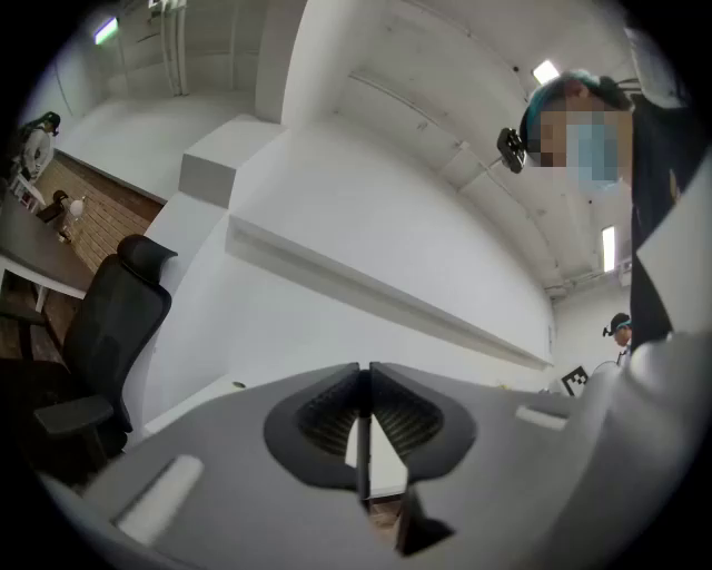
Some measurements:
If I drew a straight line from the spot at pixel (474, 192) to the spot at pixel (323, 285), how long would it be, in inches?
84.5in.

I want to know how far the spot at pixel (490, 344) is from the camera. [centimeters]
137.4cm.

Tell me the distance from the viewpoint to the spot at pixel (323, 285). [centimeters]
96.3cm.

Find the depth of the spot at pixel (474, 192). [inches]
66.4in.

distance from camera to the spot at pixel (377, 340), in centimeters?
98.4cm.

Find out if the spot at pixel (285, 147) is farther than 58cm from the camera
Yes.

